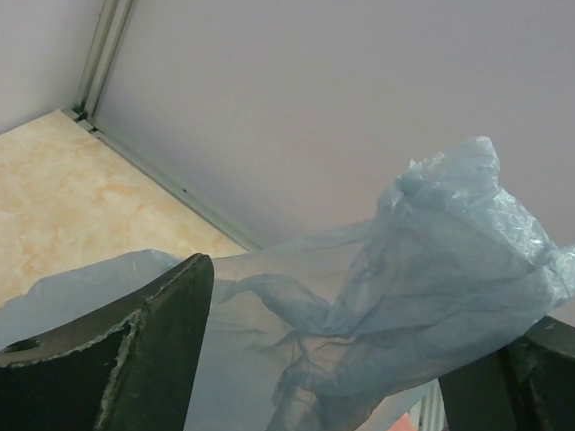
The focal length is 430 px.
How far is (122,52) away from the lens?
0.701 m

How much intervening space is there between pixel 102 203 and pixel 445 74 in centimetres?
51.8

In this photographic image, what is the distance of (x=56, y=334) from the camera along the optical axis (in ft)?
0.274

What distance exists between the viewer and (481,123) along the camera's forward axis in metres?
0.563

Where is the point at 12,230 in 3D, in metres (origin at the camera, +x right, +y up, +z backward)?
(-0.345, -0.019, -0.562)

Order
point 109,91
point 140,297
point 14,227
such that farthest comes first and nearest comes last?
point 109,91
point 14,227
point 140,297

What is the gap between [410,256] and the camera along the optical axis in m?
0.090

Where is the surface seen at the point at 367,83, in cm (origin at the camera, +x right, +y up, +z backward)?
(11.2, 18.3, -59.0)

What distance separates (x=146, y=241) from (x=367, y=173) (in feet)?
1.144

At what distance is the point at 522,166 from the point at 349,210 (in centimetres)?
26.8

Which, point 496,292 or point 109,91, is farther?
point 109,91

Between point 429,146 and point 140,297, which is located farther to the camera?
point 429,146

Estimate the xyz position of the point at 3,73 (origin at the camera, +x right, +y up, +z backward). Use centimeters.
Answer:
(-36.0, 18.1, -56.4)

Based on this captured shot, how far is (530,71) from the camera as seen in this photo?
50.9 cm

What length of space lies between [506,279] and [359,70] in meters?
0.551

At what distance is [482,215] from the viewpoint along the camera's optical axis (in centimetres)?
8.3

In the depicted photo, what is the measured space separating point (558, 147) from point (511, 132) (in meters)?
0.064

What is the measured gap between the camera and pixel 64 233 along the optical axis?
59.6 centimetres

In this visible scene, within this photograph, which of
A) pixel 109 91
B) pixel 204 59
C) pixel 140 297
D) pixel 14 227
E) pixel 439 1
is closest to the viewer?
pixel 140 297

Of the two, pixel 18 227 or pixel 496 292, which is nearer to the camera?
pixel 496 292

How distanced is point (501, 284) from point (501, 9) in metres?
0.526

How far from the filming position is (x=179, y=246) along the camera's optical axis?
67.8 cm

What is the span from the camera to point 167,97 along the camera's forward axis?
0.718 m
